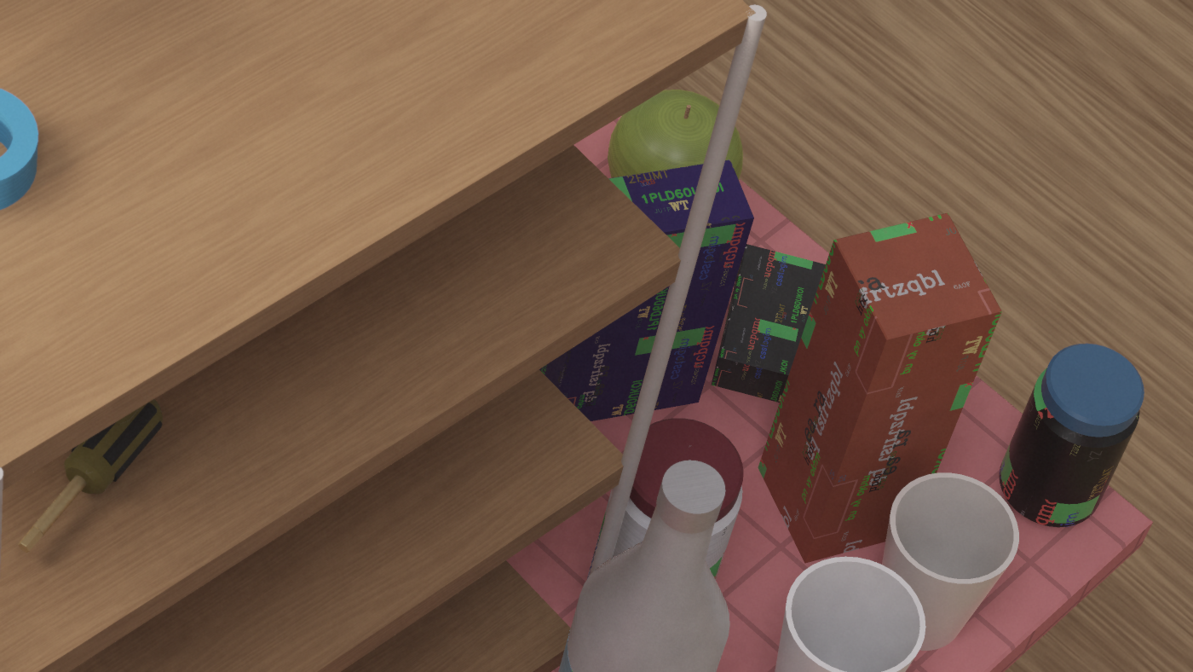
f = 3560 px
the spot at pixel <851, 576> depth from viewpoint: 1.9 meters
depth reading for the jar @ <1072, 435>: 2.0 meters
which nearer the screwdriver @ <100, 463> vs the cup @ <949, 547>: the screwdriver
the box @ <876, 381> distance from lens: 1.9 meters
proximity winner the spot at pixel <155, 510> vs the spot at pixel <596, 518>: the spot at pixel <155, 510>
